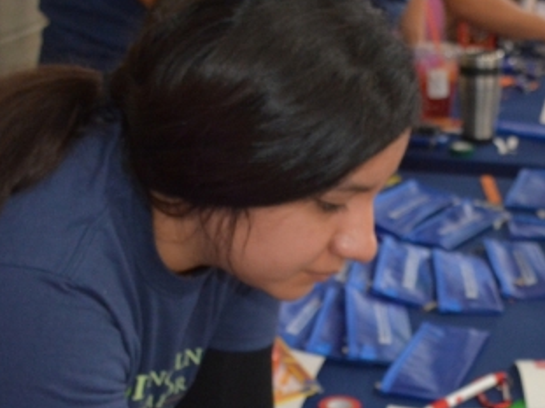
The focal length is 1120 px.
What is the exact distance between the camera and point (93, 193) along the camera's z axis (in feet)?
3.50

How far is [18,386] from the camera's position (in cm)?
97

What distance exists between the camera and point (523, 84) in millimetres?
3134

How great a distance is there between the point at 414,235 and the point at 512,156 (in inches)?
21.6

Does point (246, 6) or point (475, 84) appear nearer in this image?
point (246, 6)

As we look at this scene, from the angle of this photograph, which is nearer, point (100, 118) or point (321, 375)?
point (100, 118)

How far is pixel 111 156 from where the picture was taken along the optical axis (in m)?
1.10

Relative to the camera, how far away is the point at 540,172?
92.5 inches

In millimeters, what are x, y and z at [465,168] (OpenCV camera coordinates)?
(434, -80, 2505)

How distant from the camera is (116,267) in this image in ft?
3.47

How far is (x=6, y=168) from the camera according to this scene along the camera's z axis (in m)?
1.04

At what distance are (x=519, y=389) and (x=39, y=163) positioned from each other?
79cm

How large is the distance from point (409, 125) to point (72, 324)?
366mm

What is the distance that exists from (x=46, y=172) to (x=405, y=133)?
0.33m

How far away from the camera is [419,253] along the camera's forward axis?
1.98m

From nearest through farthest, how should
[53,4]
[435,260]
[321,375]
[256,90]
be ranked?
[256,90] → [321,375] → [435,260] → [53,4]

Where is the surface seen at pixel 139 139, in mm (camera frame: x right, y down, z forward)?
(-116, -58, 1052)

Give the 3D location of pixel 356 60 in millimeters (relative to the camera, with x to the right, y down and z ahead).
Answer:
(78, -132, 1037)

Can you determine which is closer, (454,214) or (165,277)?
(165,277)

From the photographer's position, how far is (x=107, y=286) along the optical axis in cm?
103

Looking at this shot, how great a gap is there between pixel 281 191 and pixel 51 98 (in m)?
0.25

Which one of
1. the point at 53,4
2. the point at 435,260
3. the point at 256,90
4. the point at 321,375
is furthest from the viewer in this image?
the point at 53,4

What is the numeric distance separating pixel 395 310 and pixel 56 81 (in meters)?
0.79
